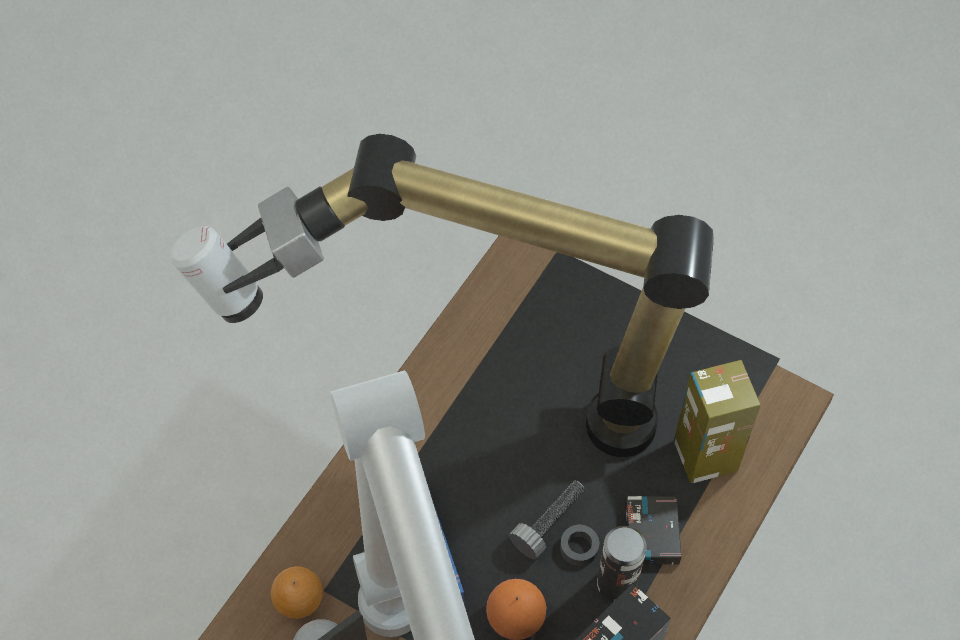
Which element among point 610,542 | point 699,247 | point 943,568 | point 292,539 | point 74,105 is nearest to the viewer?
point 699,247

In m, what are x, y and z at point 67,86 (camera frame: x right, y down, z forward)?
(-0.978, -0.553, 3.583)

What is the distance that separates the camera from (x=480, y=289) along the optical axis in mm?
2222

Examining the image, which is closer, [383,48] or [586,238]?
[586,238]

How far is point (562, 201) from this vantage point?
3413mm

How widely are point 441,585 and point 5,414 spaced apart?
2.075 m

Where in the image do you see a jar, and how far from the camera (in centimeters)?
(215, 273), 187.4 centimeters

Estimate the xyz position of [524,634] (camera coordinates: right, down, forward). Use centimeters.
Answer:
(5.6, 39.6, 190.5)

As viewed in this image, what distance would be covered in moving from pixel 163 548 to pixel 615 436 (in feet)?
4.137

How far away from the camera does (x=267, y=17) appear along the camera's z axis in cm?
369.6

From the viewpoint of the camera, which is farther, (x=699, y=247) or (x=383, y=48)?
(x=383, y=48)

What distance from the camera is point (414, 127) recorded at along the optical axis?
11.554ft

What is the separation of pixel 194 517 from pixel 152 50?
4.055 feet

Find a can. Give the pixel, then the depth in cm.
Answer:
(620, 561), 186.0 cm

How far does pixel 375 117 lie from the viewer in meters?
3.537

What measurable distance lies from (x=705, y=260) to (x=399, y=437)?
1.723ft

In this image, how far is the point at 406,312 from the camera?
326.2 cm

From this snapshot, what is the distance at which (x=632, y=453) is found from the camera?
207.1cm

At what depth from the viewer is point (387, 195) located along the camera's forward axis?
6.085 feet
